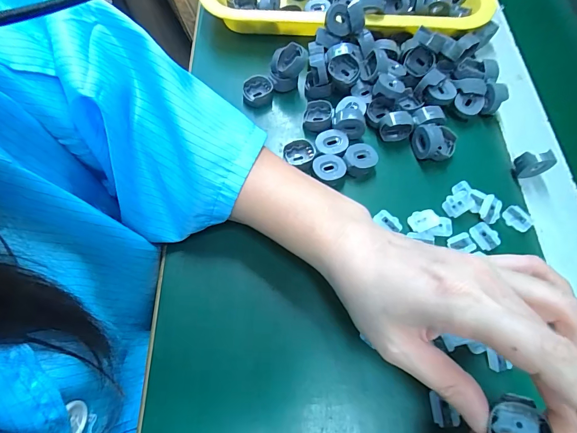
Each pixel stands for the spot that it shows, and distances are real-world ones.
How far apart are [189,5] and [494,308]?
458 millimetres

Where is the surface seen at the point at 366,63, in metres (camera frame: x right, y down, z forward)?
(0.075, -0.146, 0.329)

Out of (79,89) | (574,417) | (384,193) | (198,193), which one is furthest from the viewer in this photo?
(384,193)

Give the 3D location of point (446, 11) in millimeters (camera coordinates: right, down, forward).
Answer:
(159, -206, 346)

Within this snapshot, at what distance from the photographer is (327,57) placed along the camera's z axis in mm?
321

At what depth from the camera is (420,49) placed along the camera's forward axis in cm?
32.8

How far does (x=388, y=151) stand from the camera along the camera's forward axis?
318mm

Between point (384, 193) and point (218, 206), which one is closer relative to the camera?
point (218, 206)

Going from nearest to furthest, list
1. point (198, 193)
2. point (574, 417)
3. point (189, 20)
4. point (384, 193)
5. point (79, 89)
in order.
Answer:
point (574, 417) → point (79, 89) → point (198, 193) → point (384, 193) → point (189, 20)

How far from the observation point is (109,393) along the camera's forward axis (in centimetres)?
20.6

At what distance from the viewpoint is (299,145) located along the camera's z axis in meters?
0.301

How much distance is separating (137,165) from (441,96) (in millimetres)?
269

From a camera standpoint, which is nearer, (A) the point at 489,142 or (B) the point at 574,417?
(B) the point at 574,417

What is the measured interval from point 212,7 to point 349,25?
0.443 feet

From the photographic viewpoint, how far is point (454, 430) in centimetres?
21.7

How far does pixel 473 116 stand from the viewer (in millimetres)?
324

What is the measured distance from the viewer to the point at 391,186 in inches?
12.14

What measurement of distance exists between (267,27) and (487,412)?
365 mm

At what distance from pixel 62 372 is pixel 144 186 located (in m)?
0.123

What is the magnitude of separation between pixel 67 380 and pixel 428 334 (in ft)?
0.606

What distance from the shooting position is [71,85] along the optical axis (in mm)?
190

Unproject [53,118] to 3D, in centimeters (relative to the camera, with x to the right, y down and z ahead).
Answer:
(-13.1, -5.5, 19.2)
